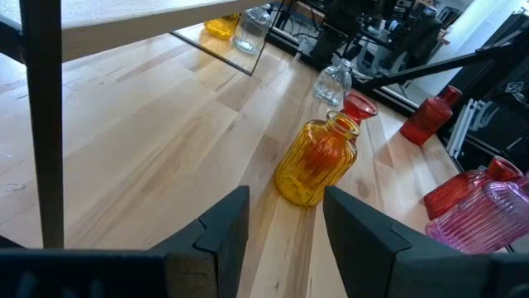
relative to the camera, is the red vase at <426, 120> farther or closer than the amber vase at <320, 157>?
Answer: farther
To place the amber vase at <320, 157> at the red vase at <426, 120>, which direction across the image would it travel, left or right?
Answer: right
Fingers open to 1 in. Is the amber vase at <320, 157> too wide for them? Yes or no?
Answer: yes
Is the red vase at <426, 120> more than 3.6 in wide? Yes or no?
Answer: no
